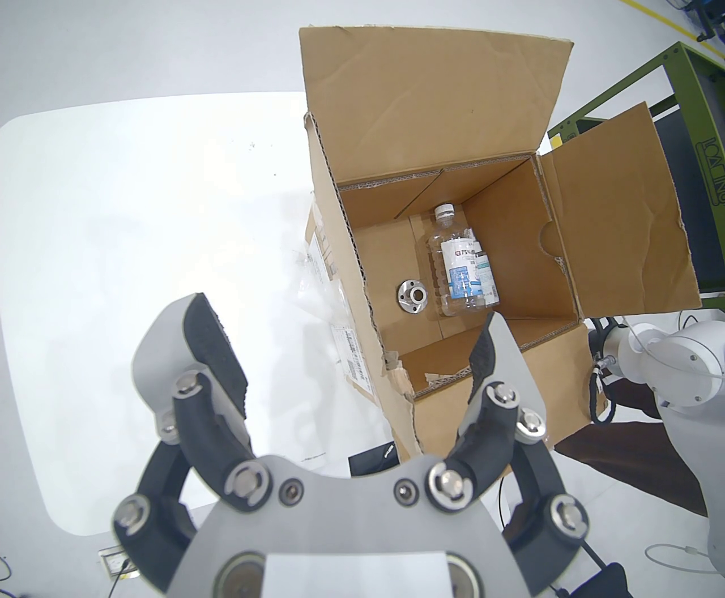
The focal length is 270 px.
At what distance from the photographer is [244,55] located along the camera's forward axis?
104.1 cm

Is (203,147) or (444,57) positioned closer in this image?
(444,57)

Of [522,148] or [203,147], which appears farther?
[203,147]

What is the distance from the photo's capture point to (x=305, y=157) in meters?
0.432

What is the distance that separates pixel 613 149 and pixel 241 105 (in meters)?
0.505

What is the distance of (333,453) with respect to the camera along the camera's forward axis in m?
0.411

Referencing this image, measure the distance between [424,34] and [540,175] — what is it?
23.9 cm

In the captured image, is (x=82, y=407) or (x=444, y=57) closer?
(x=444, y=57)

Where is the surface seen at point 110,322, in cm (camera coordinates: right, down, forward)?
(-32.5, 2.8, 34.8)

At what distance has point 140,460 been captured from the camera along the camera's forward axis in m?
0.344

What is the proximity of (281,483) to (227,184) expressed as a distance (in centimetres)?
43.8

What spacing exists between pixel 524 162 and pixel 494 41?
0.553 feet

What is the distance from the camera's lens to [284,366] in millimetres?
402

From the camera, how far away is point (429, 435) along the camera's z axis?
26.9cm

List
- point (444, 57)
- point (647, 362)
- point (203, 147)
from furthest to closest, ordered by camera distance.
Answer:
1. point (203, 147)
2. point (647, 362)
3. point (444, 57)

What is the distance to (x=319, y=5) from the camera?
1.148 meters

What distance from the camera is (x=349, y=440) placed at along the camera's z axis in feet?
1.374

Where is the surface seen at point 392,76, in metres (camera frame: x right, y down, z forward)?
(0.035, -0.196, 0.227)

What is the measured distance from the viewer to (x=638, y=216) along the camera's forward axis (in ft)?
0.889

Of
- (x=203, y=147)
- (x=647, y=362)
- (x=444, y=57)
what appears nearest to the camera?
(x=444, y=57)

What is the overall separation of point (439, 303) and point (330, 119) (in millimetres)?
335

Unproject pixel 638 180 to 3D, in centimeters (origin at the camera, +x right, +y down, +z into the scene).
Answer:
(30.6, -13.0, 26.2)

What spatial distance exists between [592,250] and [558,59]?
222mm
